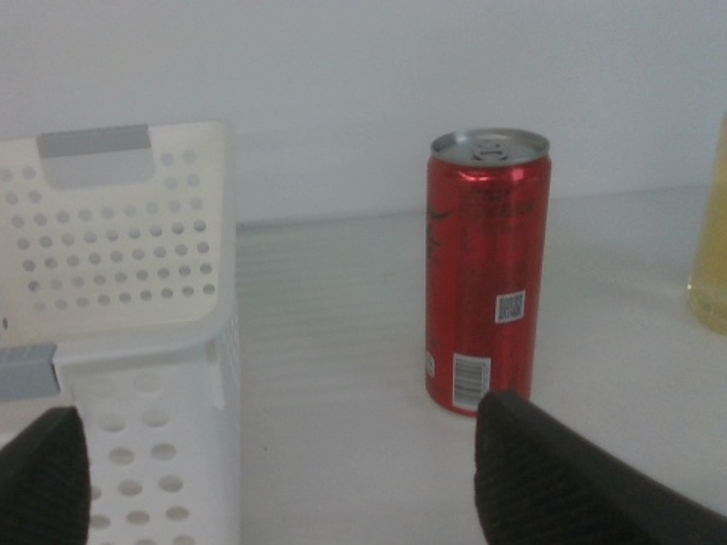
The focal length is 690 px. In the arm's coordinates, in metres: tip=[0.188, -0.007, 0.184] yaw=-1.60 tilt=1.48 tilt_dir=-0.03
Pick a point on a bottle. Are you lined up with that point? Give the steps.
Bottle: pixel (721, 267)
Spot straight below the gripper: below the picture
Offset right in the picture: about 0.263 m
Offset up in the picture: about 0.276 m
Picture right, in the arm's axes = (cos(yaw), sin(yaw)) = (cos(-1.60), sin(-1.60)) = (-0.029, -1.000)
Picture up, in the arm's axes = (-sin(yaw), cos(yaw)) = (1.000, -0.029)
Move = offset right * picture right + offset up * picture up = 0.263 * (-0.029, -1.000) + 0.276 * (1.000, -0.029) = (0.268, -0.271) m
Target = tip + move = (0.188, -0.007) + (0.268, -0.271) = (0.456, -0.278) m
Distance to move = sqrt(0.268^2 + (-0.271)^2) = 0.381 m
Lined up (within 0.02 m)? 0.381 >= 0.02, so no
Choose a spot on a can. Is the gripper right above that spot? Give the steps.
Can: pixel (488, 167)
Spot straight below the gripper: below the picture
Offset right in the picture: about 0.098 m
Offset up in the picture: about 0.208 m
Picture right, in the arm's axes = (cos(yaw), sin(yaw)) = (cos(-1.60), sin(-1.60)) = (-0.029, -1.000)
Picture up, in the arm's axes = (-sin(yaw), cos(yaw)) = (1.000, -0.029)
Move = offset right * picture right + offset up * picture up = 0.098 * (-0.029, -1.000) + 0.208 * (1.000, -0.029) = (0.205, -0.104) m
Target = tip + move = (0.188, -0.007) + (0.205, -0.104) = (0.393, -0.111) m
Distance to move = sqrt(0.205^2 + (-0.104)^2) = 0.230 m
Lined up (within 0.02 m)? 0.230 >= 0.02, so no
